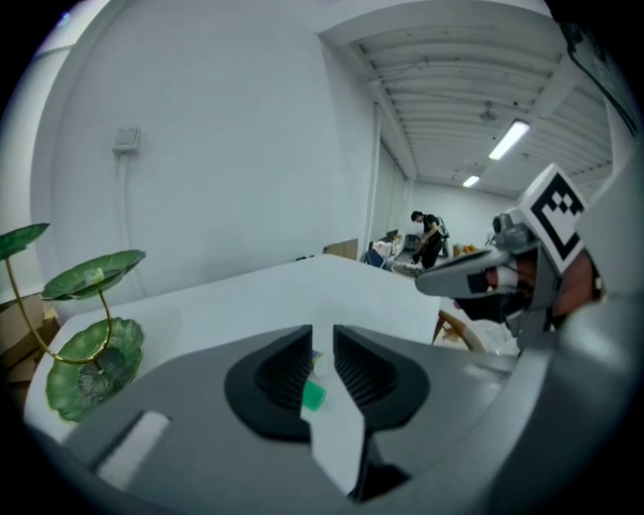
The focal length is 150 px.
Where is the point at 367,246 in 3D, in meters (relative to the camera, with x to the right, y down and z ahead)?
(0.560, -0.047, 1.843)

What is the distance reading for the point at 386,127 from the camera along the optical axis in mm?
1898

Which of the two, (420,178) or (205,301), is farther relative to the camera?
(420,178)

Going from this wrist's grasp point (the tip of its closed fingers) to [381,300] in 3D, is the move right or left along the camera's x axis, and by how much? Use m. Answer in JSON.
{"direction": "right", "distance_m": 0.170}

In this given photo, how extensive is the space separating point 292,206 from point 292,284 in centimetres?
48.0

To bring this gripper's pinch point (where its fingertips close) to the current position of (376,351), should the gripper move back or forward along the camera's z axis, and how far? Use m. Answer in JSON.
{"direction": "back", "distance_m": 0.045}

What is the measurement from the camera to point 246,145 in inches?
20.72

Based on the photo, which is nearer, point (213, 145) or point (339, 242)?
point (213, 145)

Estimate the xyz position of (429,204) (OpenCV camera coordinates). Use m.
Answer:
(3.492, -1.514, 4.284)

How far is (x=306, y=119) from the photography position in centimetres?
72.7

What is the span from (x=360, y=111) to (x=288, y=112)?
1.031 metres

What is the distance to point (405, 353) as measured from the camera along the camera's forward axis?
0.059m

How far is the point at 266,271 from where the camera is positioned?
59.5 centimetres

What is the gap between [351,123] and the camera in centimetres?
109.7

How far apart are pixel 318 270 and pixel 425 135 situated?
329.8 centimetres

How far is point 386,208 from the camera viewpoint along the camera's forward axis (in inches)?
118.61

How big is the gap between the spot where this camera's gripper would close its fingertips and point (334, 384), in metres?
0.177

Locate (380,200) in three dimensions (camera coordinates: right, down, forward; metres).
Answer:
(1.069, -0.924, 2.623)

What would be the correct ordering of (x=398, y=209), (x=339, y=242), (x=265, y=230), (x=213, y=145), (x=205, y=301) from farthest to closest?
(x=398, y=209), (x=339, y=242), (x=265, y=230), (x=213, y=145), (x=205, y=301)

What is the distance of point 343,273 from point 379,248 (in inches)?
100.77

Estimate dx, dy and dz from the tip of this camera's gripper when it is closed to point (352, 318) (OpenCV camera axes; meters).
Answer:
(0.066, 0.114, 0.242)

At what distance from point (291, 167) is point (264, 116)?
0.953 feet

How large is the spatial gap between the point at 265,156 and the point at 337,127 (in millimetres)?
722

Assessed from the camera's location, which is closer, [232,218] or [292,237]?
[232,218]

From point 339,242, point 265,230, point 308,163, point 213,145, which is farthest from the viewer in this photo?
point 339,242

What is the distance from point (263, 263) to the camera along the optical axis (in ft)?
2.413

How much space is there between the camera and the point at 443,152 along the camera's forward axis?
2.424 m
